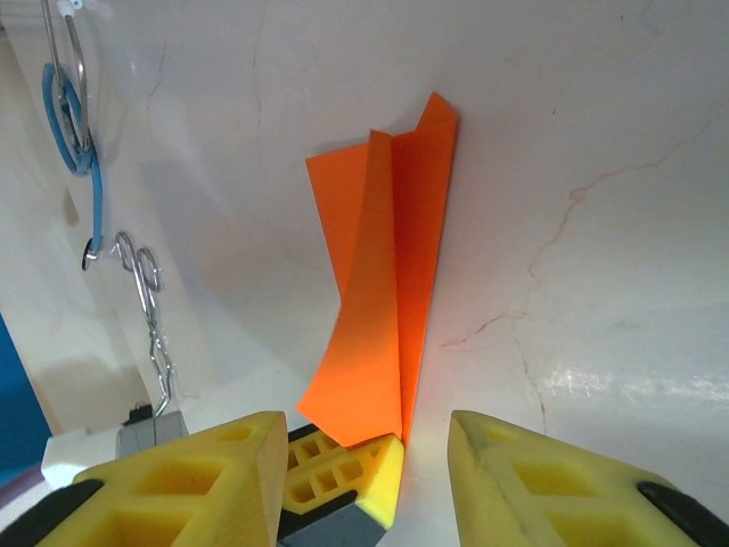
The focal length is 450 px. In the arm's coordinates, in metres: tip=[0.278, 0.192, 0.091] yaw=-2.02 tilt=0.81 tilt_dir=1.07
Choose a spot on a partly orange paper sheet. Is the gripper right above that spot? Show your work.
Partly orange paper sheet: pixel (381, 190)
Where the gripper would land: (546, 307)
Error right in the picture ≈ -0.064 m
Error up in the picture ≈ 0.028 m
Picture right, in the arm's axes = (cos(yaw), sin(yaw)) = (cos(-2.02), sin(-2.02)) = (-0.434, -0.901)
Picture up, in the arm's axes = (-sin(yaw), cos(yaw)) = (0.901, -0.434)
Move = error right * picture right + error up * picture up = -0.064 * (-0.434, -0.901) + 0.028 * (0.901, -0.434) = (0.053, 0.046) m
Goal = tip + move = (0.278, 0.192) + (0.053, 0.046) = (0.331, 0.238) m
Distance to move = sqrt(0.053^2 + 0.046^2) = 0.070 m
Lined up (within 0.02 m)? 0.070 >= 0.02, so no
